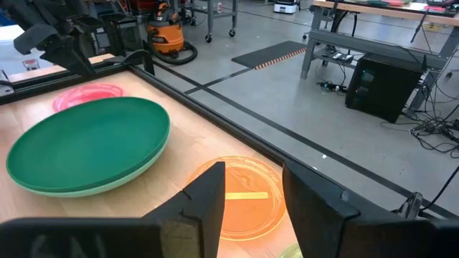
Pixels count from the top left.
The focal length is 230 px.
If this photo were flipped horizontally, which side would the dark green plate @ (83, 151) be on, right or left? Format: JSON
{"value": "right"}

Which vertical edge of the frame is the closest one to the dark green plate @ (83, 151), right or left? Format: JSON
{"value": "left"}

